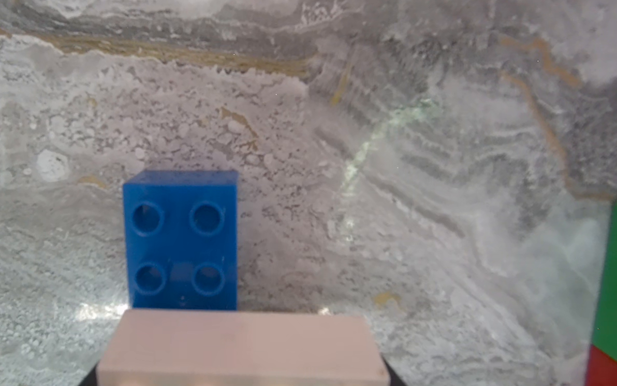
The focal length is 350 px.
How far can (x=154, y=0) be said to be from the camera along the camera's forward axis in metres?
0.095

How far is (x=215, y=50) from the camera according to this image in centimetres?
10.2

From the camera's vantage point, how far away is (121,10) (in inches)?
3.69

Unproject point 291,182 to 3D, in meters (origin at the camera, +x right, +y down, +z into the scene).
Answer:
(-0.006, -0.003, 0.115)

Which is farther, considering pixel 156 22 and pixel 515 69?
pixel 515 69

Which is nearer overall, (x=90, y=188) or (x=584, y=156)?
(x=90, y=188)

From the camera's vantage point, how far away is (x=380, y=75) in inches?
4.44

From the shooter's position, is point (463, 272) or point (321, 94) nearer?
point (321, 94)

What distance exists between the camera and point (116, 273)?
0.111 metres

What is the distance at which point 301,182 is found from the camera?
116 millimetres

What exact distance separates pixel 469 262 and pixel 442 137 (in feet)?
0.136

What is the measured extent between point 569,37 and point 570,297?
80 millimetres

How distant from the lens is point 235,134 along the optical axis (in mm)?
109

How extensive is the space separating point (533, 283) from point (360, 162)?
0.072 meters

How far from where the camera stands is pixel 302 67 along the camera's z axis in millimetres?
108

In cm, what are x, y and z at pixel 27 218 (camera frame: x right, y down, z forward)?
(-9.5, 0.8, 10.2)

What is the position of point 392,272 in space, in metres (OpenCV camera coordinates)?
(0.027, 0.025, 0.129)

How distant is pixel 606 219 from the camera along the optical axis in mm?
137

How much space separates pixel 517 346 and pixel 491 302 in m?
0.019

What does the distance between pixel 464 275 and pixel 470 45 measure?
0.070 m

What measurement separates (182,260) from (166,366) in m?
0.028
